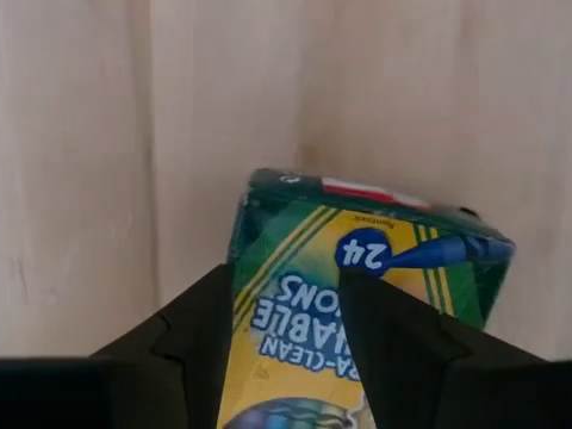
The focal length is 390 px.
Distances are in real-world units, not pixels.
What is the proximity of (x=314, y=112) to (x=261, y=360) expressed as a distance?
0.076m

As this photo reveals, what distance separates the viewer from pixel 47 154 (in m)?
0.120

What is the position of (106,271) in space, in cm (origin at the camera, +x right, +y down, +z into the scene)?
(-6.3, 2.0, 13.0)

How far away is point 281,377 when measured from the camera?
113 mm

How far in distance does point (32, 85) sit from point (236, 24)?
0.221 ft

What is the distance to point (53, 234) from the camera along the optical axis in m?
0.126

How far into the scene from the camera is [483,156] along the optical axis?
12.6cm

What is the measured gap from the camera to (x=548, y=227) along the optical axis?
131mm

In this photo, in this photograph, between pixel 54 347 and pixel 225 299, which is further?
pixel 54 347

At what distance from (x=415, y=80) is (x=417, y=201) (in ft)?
0.123

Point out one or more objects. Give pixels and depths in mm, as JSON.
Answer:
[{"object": "crayon box", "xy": [441, 268], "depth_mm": 102}]

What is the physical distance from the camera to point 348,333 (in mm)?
99

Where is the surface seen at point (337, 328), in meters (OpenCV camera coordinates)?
(0.014, 0.032, 0.109)

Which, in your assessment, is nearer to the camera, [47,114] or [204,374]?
[204,374]

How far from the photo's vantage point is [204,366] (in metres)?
0.070

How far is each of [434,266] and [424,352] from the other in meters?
0.042

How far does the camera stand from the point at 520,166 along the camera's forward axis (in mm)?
127

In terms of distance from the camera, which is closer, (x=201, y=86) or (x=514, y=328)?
(x=201, y=86)
